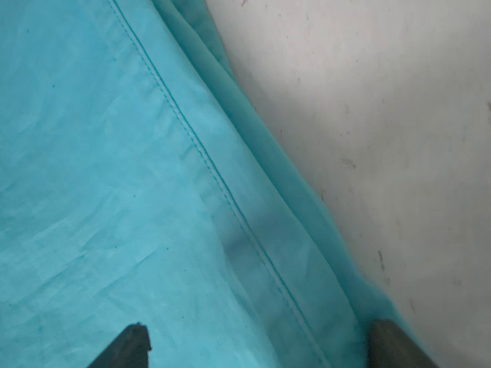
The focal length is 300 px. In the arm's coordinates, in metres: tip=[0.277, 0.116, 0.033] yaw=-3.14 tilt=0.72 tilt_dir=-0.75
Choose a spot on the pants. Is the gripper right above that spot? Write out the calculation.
Pants: at (67, 160)
Going straight down, the gripper lands at: (281, 299)
Gap right in the image ≈ -0.110 m
Gap up in the image ≈ 0.049 m
Image right, in the arm's axes = (cos(yaw), sin(yaw)) = (cos(-3.14), sin(-3.14)) = (-1.000, -0.002)
Image up, in the arm's axes = (-sin(yaw), cos(yaw)) = (0.002, -1.000)
Move = gap right × image right + gap up × image up = -0.110 × (-1.000, -0.002) + 0.049 × (0.002, -1.000) = (0.110, -0.049) m
New position = tip + move = (0.277, 0.116) + (0.110, -0.049) = (0.387, 0.067) m
Length of the move = √(0.110² + (-0.049)²) = 0.120 m
Lined up (within 0.02 m)? 0.120 ≥ 0.02, so no
